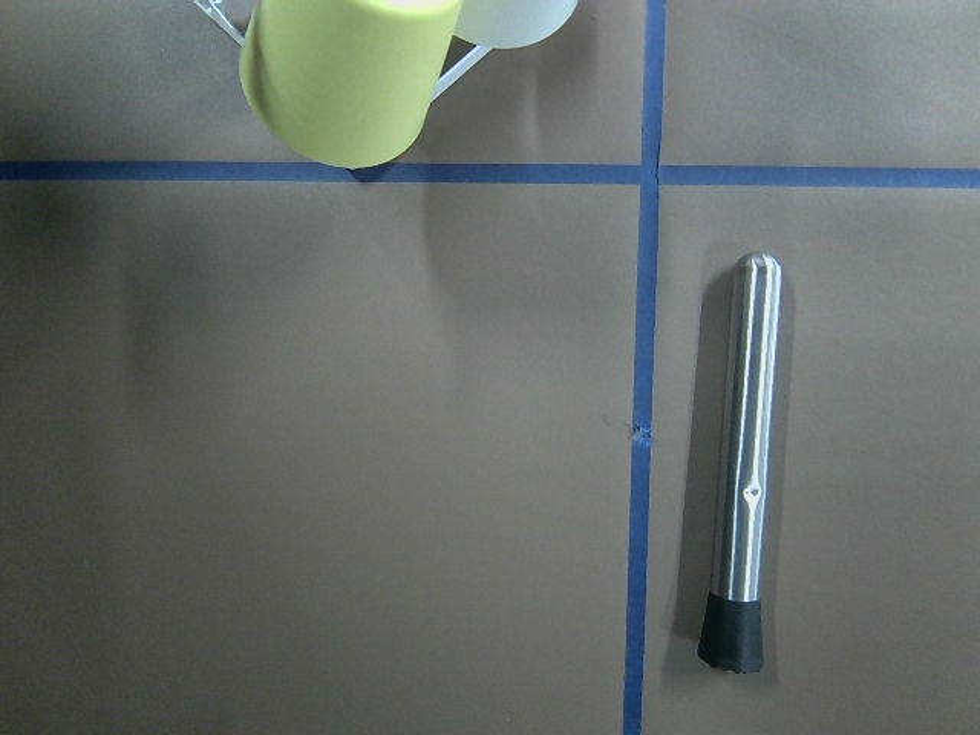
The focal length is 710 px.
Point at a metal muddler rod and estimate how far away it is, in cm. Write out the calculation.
Position in the image: (729, 643)
Opposite edges: (729, 669), (750, 255)
Span in the image = √((750 − 729)² + (669 − 255)²) = 415 px
True span ≈ 20.5 cm
Depth = focal length × true span ÷ span in the image = 710 × 20.5 ÷ 415 = 35.1 cm
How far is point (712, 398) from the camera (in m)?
0.370
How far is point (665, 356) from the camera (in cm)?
37.0
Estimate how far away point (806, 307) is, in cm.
36.5
